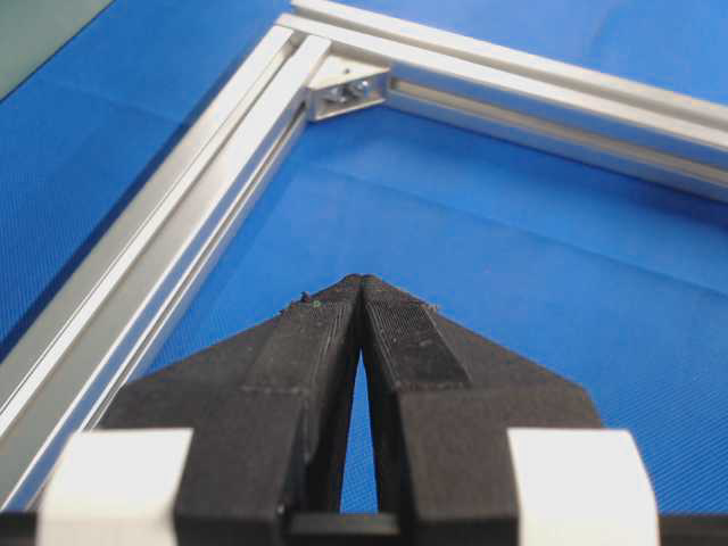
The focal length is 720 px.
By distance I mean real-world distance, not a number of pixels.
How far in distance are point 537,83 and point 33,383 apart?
225mm

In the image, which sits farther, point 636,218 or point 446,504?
point 636,218

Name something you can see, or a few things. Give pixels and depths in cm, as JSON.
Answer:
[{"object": "corner bracket", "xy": [347, 91], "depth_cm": 32.2}]

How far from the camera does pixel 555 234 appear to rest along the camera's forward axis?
29.1cm

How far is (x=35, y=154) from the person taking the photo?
30.8 cm

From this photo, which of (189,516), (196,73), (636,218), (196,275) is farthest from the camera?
(196,73)

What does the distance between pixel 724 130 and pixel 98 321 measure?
0.823 ft

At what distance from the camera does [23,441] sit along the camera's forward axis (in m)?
0.209

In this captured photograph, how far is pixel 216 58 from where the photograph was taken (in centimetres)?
35.5

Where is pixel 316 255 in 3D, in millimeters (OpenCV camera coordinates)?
(-13, -5, 279)

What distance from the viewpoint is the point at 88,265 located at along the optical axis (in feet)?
0.804

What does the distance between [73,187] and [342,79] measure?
0.122 metres

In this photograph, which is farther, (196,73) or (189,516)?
(196,73)

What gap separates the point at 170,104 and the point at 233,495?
293 mm

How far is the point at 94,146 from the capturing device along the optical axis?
1.025 feet

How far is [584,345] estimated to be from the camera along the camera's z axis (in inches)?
10.19

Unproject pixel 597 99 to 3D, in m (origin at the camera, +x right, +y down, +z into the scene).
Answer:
(0.102, -0.070, 0.299)

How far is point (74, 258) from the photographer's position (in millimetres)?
274
